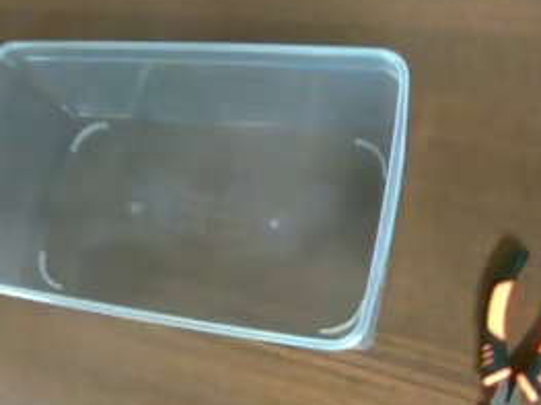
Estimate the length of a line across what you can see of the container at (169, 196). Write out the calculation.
Physical size ≈ 20.8 cm
Edges: (147, 319), (189, 44)
Size in pixels = √((189 - 147)² + (319 - 44)²) = 278 px
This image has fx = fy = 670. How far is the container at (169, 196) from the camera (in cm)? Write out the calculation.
Depth = focal length · physical size / size in pixels = 670 · 20.8 / 278 = 50.1 cm
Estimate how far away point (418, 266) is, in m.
0.46
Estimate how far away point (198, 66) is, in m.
0.47
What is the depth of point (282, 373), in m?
0.47
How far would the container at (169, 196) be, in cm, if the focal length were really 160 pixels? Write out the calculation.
Depth = focal length · physical size / size in pixels = 160 · 20.8 / 278 = 12.0 cm
